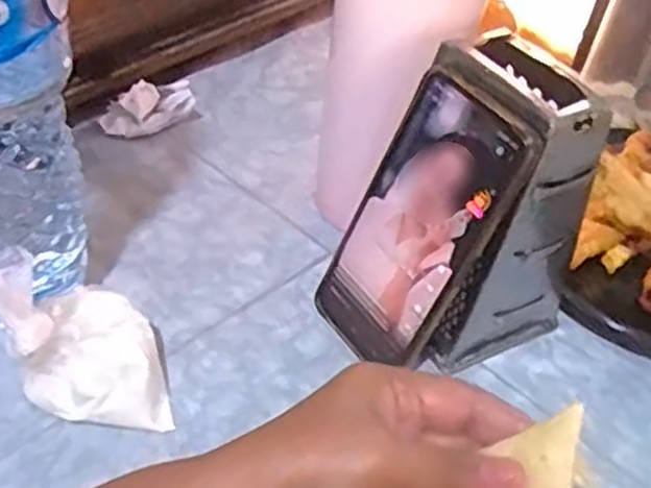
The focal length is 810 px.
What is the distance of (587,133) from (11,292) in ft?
0.950

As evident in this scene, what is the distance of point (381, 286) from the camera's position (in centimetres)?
45.7

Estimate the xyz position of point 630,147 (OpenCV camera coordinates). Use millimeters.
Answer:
(217, -69, 590)

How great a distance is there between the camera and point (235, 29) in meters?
0.674

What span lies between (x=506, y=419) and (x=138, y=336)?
0.207 m

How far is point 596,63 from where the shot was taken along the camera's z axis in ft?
2.180

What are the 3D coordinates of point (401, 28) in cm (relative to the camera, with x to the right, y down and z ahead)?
(4.2, -12.0, 45.3)

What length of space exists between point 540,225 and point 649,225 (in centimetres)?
14.7

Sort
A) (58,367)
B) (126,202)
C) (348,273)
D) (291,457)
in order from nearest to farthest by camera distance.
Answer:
(291,457) < (58,367) < (348,273) < (126,202)

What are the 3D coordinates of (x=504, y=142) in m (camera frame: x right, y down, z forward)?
(0.086, -0.049, 0.394)

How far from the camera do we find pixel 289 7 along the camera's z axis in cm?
70.4

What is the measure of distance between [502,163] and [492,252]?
52 mm

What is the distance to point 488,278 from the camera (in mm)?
439

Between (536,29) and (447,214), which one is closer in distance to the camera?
(447,214)

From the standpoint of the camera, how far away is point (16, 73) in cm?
37.8

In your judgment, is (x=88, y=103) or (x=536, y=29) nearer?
(x=88, y=103)

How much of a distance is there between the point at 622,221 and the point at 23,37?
389 mm

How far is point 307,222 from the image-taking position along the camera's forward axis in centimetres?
55.6

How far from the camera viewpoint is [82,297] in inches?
17.28

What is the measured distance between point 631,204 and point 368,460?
12.62 inches

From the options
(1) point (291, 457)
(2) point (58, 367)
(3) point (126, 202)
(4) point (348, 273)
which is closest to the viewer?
(1) point (291, 457)

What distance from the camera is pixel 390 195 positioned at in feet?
1.473
